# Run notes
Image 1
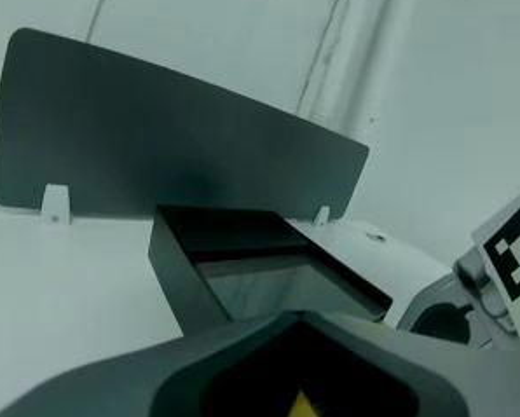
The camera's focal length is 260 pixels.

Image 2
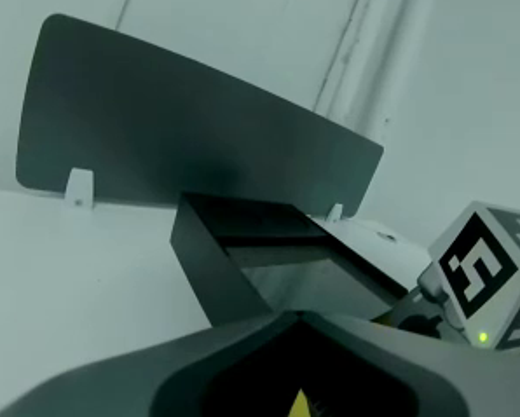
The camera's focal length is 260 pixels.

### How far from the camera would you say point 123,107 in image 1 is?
about 0.342 meters

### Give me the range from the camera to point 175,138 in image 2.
about 0.405 meters

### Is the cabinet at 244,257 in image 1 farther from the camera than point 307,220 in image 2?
nope

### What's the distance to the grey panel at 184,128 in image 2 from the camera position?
about 0.405 meters

